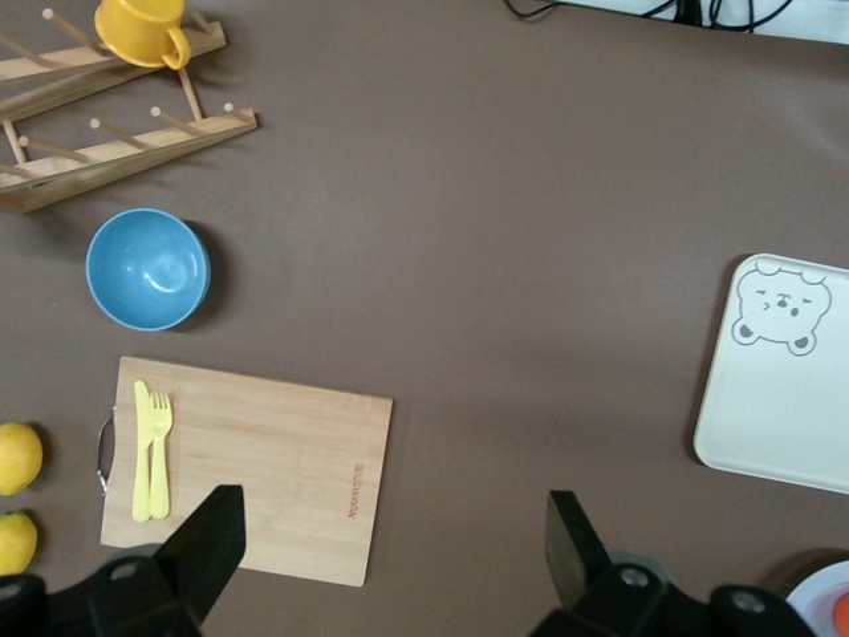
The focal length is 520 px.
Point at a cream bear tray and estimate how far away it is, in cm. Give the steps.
Position in the image: (774, 418)
Edge pixels: (768, 478), (809, 263)
Apparent size = √((809 − 768)² + (478 − 263)²) = 219 px
Actual size ≈ 26.7 cm
Distance = focal length × actual size / apparent size = 520 × 26.7 / 219 = 63.4 cm
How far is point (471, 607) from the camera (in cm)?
64.7
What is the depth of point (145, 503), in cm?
62.0
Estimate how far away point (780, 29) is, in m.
0.601
